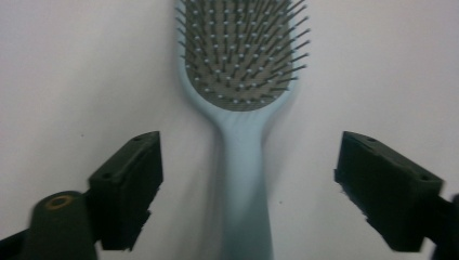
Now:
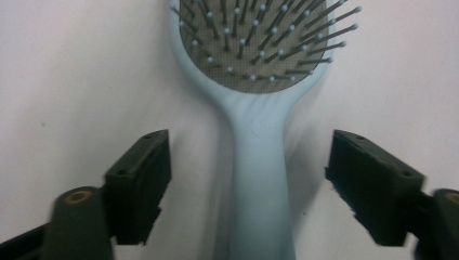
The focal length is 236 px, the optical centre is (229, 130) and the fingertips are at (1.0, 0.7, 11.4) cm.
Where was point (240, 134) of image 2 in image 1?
[228, 141]
